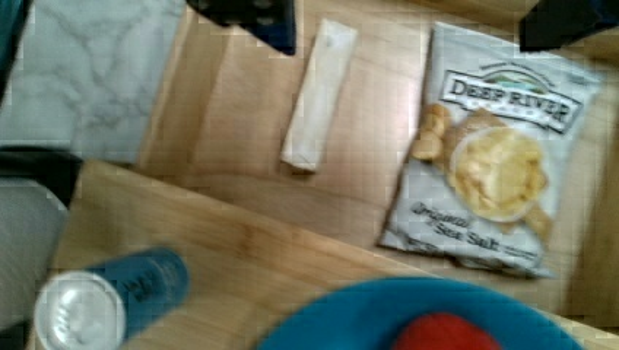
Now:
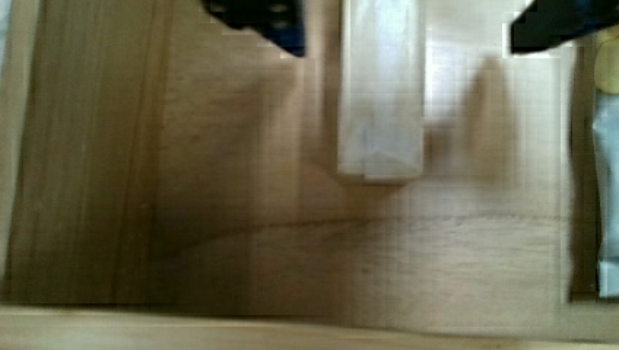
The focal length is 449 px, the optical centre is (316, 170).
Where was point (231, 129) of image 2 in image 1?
[240, 123]
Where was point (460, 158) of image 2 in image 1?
[345, 167]
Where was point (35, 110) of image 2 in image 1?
[166, 111]
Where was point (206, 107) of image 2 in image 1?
[231, 109]
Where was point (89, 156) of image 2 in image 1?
[177, 128]
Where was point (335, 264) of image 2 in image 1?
[272, 201]
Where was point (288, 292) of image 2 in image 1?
[247, 207]
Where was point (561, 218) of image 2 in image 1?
[382, 206]
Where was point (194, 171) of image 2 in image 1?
[218, 139]
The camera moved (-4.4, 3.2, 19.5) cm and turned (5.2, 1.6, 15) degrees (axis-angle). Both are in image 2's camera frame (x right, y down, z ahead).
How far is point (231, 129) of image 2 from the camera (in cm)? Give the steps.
Match in image 1: (240, 123)
Lens distortion: small
Without the rotation = (240, 123) rotated by (-5.2, -1.6, -15) degrees = (223, 186)
Shift in y = 186 - 129 = 57 px
Pixels from centre = 186 - 170 = 16 px
Depth = (focal length * move down - pixels from centre * move ahead) / shift = (449 * 3.2 - 16 * 19.5) / 57 = (1436.8 - 312) / 57 = 1124.8 / 57 = 19.7 cm
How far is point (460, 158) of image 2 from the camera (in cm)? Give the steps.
Match in image 1: (345, 167)
Lens distortion: small
Without the rotation = (345, 167) rotated by (-5.2, -1.6, -15) degrees = (336, 202)
Shift in x = 336 - 460 = -124 px
Pixels from centre = 336 - 316 = 20 px
Depth = (focal length * move right - pixels from centre * move ahead) / shift = (449 * (-4.4) - 20 * 19.5) / (-124) = (-1975.6 - 390) / (-124) = -2365.6 / (-124) = 19.1 cm
